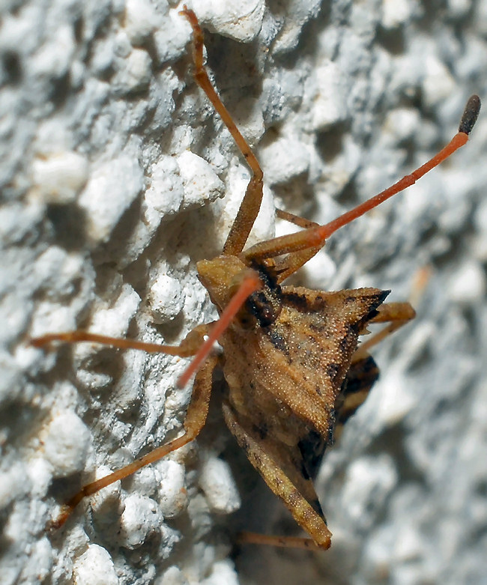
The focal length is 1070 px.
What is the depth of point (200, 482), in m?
0.025
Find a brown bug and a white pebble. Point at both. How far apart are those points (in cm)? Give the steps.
Brown bug: pixel (276, 344), depth ≈ 2.5 cm
White pebble: pixel (110, 195), depth ≈ 2.0 cm
Offset across the image ≈ 0.4 cm
Depth offset = 2.5 - 2.0 = 0.5 cm
Distance = √(offset across the image² + depth offset²) = √(0.4² + 0.5²) = 0.6 cm
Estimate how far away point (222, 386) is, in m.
0.026
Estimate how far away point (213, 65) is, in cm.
2.3
